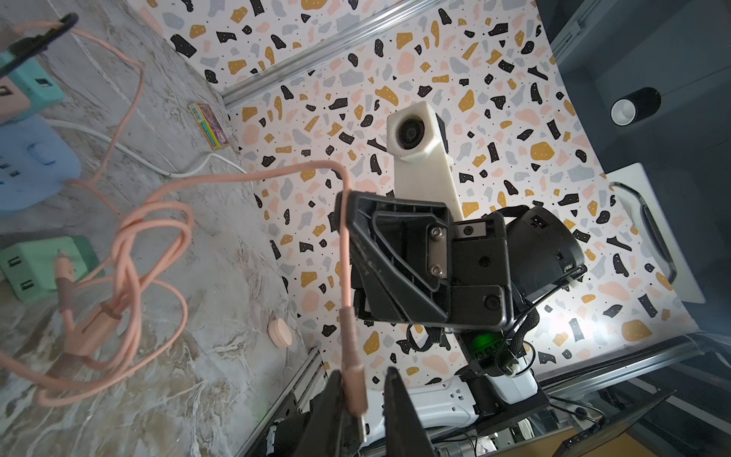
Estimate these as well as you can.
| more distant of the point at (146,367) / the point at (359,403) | The point at (146,367). |
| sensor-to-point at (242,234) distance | 0.547 meters. |
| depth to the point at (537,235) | 0.198 meters. |
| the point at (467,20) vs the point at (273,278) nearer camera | The point at (273,278). |
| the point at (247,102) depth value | 0.771 meters. |
